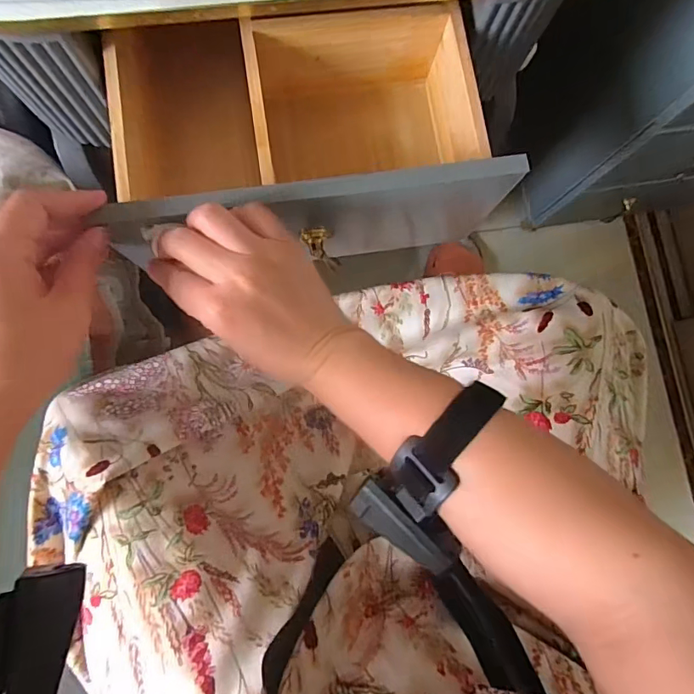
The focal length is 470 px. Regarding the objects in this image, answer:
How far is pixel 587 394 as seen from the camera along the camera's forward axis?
0.425 meters

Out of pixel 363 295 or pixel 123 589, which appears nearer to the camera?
pixel 123 589

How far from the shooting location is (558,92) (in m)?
0.753

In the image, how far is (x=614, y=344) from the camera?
1.466ft

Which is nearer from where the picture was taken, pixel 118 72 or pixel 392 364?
pixel 392 364

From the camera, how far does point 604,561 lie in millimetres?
205

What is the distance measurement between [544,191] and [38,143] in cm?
75.0

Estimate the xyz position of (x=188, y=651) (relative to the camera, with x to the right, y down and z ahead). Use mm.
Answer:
(-122, 232, 371)

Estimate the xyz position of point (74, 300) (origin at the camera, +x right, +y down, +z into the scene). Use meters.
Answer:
(-0.148, -0.026, 0.256)

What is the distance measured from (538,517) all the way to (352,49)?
357 mm

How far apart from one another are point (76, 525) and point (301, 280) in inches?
11.13

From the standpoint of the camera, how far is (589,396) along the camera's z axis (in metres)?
0.424

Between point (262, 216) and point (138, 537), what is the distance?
0.287m

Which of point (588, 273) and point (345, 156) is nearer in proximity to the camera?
point (345, 156)

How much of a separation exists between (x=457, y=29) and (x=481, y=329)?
0.871 feet

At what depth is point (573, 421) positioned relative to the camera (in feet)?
1.380

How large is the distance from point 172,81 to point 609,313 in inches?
18.31

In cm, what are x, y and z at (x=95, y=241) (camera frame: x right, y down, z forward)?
(-15.0, -6.4, 28.0)

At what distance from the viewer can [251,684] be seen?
364mm

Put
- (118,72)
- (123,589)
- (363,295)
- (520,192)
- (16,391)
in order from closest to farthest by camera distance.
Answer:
1. (16,391)
2. (118,72)
3. (123,589)
4. (363,295)
5. (520,192)

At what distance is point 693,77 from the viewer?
1.665ft

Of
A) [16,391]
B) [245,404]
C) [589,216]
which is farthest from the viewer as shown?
[589,216]

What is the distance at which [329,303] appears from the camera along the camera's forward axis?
0.983 feet
